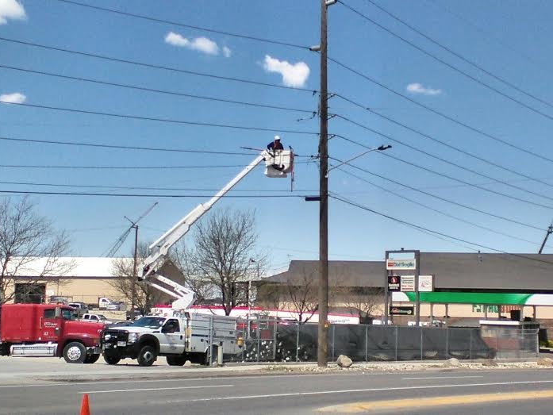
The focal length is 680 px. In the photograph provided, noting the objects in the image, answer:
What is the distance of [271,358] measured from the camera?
31.0 meters

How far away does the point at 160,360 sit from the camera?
32.9 m

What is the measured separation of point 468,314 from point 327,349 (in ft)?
176

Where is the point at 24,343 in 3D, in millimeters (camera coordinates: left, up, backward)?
(10641, -5757, -28728)

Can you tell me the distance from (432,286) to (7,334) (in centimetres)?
3294

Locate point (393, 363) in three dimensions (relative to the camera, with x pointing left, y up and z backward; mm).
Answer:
(-5854, -7806, -34142)

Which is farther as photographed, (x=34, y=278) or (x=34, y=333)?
(x=34, y=278)

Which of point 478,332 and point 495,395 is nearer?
point 495,395

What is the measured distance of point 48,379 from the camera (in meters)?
19.7

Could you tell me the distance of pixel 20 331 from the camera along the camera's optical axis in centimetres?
2884

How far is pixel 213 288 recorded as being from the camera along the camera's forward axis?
52.9 meters

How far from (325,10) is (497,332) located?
2340 cm

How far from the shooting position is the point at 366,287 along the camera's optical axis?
76.7 meters

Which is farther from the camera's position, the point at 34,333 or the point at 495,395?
the point at 34,333

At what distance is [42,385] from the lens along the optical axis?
17952 mm

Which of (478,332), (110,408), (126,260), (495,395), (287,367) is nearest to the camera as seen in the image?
(110,408)

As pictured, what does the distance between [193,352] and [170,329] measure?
1518 millimetres

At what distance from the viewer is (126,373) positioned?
22.3 m

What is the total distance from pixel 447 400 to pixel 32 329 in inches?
754

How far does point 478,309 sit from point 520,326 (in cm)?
2483

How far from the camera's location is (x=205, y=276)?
167 feet

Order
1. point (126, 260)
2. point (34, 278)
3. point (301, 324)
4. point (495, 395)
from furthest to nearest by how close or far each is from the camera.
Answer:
point (126, 260)
point (34, 278)
point (301, 324)
point (495, 395)

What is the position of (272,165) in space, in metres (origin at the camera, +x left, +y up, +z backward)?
(0.16, 1.73, -28.08)
